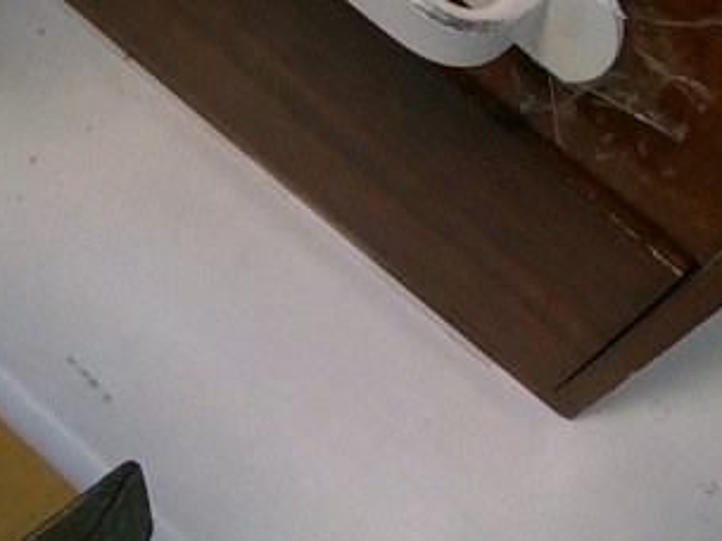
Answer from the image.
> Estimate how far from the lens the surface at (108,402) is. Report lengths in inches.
12.7
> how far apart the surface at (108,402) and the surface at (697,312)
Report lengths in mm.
192
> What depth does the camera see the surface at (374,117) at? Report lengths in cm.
29.7
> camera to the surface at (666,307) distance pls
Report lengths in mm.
269
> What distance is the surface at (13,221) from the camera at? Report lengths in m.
0.345
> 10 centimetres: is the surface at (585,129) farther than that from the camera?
yes
